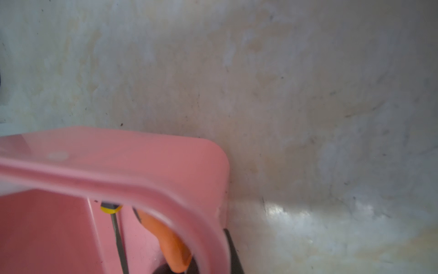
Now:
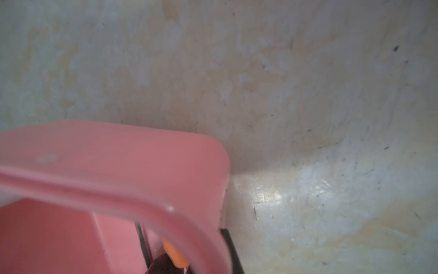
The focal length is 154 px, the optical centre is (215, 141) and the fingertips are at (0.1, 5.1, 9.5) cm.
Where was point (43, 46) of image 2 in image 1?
[76, 35]
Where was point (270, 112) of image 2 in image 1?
[280, 74]
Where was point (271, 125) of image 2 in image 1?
[281, 90]
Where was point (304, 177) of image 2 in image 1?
[326, 156]
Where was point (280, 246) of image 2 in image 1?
[294, 248]
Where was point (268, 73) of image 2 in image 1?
[276, 23]
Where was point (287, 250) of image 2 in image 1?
[304, 255]
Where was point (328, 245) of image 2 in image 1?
[362, 255]
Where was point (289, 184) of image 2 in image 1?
[306, 167]
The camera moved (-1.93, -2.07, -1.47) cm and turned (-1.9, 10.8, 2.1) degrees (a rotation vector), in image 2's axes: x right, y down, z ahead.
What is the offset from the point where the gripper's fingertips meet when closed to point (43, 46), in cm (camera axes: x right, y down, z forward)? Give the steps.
Same point in image 1: (76, 35)
Lens distortion: small
With the camera's turn undone = (76, 35) rotated by (1.9, -10.8, -2.1) degrees = (1, 8)
Shift in x = 1 − 43 = -42 px
Pixels from centre = 1 − 215 = -214 px
Depth = (focal length × move right − pixels from centre × move ahead) / shift = (154 × (-1.93) − (-214) × (-1.47)) / (-42) = (-297.22 − 314.58) / (-42) = -611.8 / (-42) = 14.6 cm
Right of the camera ≈ -16.4 cm
Down from the camera ≈ -8.5 cm
From the fingertips = (right, down, depth) − fingertips = (-16.4, -8.5, 14.6) − (0.1, 5.1, 9.5) = (-16.5, -13.6, 5.1) cm
If I closed now, would that point be between the fingertips? no
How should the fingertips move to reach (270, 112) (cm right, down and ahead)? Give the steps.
Same point in image 1: (280, 74)
Lens distortion: small
With the camera's turn undone = (280, 74) rotated by (1.9, -10.8, -2.1) degrees = (246, 70)
Shift in y = 70 − 112 = -42 px
Pixels from centre = 70 − 141 = -71 px
Depth = (focal length × move down − pixels from centre × move ahead) / shift = (154 × (-2.07) − (-71) × (-1.47)) / (-42) = (-318.78 − 104.37) / (-42) = -423.15 / (-42) = 10.1 cm
Right of the camera = (x − centre x) × depth / focal length = (270 − 215) × 10.1 / 154 = 3.6 cm
Down from the camera = (y − centre y) × depth / focal length = (112 − 141) × 10.1 / 154 = -1.9 cm
From the fingertips = (right, down, depth) − fingertips = (3.6, -1.9, 10.1) − (0.1, 5.1, 9.5) = (3.5, -7.0, 0.6) cm
If I closed now, would that point be between the fingertips? no
